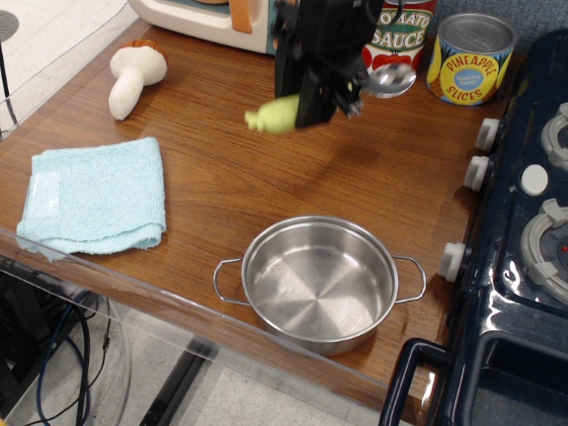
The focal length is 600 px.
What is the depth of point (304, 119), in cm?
41.5
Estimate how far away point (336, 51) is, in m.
0.382
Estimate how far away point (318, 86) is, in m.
0.386
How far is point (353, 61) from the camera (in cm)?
37.6
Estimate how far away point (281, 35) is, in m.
0.426
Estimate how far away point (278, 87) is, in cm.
43.5
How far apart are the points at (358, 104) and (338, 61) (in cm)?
2.9
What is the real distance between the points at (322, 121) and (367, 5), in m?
0.088
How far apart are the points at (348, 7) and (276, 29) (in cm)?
7.6
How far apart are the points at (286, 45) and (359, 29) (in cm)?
5.1
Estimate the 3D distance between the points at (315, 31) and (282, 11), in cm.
4.6
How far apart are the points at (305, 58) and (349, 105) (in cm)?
5.2
